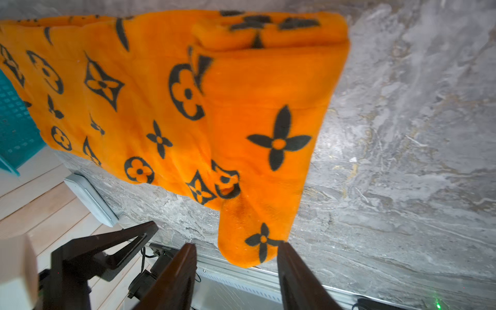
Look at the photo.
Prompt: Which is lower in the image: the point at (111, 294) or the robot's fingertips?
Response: the point at (111, 294)

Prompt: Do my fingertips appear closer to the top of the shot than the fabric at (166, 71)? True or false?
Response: false

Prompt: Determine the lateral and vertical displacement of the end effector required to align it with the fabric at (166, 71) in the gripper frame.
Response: left by 7.4 cm, up by 7.9 cm

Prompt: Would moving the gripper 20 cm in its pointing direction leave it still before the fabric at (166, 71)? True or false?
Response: false

